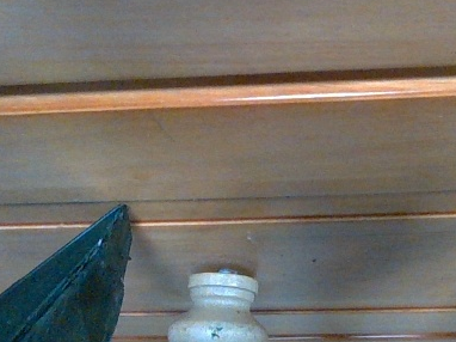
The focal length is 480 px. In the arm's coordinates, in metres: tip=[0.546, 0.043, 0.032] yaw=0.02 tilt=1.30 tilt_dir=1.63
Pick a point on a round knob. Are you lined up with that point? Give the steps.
Round knob: pixel (217, 323)
Where the gripper would land if lowered straight down: (313, 214)
Error right in the picture: about -0.024 m
Error up in the picture: about -0.013 m
Picture right, in the arm's axes = (cos(yaw), sin(yaw)) = (cos(0.02), sin(0.02)) = (1.000, 0.020)
Picture up, in the arm's axes = (-sin(yaw), cos(yaw)) = (-0.020, 1.000)
Move = error right * picture right + error up * picture up = -0.024 * (1.000, 0.020) + (-0.013) * (-0.020, 1.000) = (-0.024, -0.013) m
Goal = tip + move = (0.546, 0.043) + (-0.024, -0.013) = (0.522, 0.030) m
Distance to move = sqrt((-0.024)^2 + (-0.013)^2) = 0.027 m
Lined up (within 0.02 m)? 0.027 >= 0.02, so no
